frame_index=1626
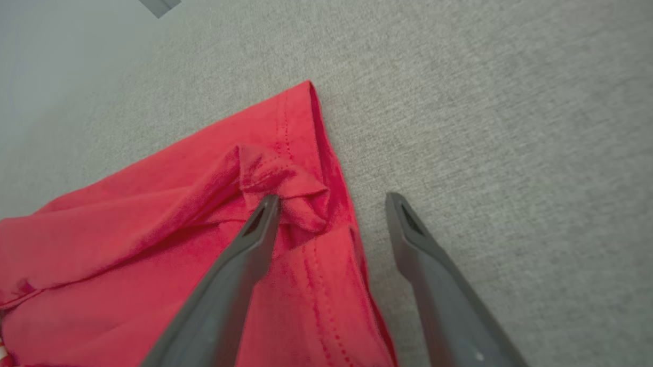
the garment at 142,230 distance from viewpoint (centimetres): 13.0
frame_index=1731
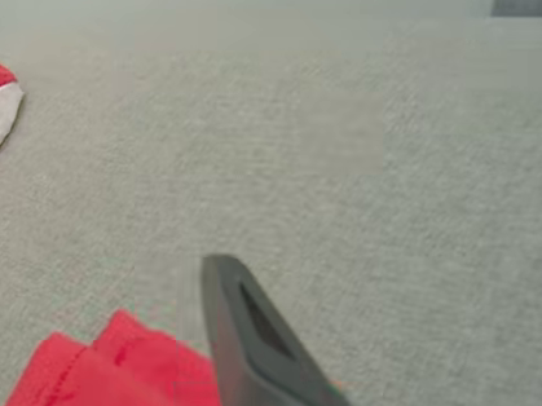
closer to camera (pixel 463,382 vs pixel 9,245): pixel 463,382
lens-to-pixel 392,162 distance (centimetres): 31.2
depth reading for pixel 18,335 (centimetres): 27.0
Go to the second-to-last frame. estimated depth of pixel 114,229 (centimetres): 14.2
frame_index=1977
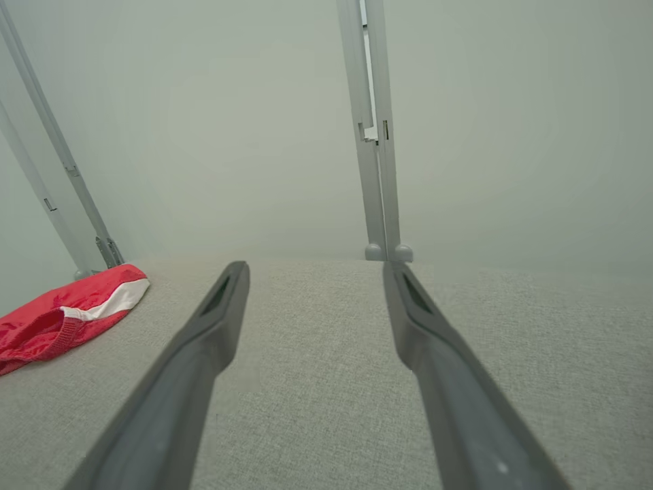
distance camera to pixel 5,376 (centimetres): 35.4
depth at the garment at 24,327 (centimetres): 39.2
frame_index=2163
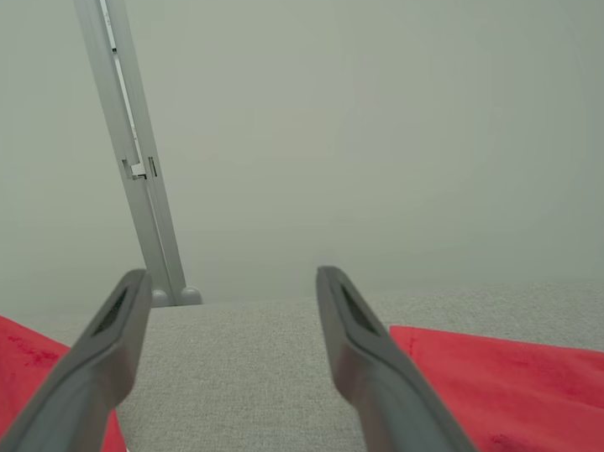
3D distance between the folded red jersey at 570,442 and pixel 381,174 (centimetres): 53.3
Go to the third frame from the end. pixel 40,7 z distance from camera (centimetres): 96.8
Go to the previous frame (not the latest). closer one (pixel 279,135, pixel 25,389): pixel 25,389
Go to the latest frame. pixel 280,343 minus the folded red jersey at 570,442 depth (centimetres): 16.2
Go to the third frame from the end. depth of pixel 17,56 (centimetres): 51.6
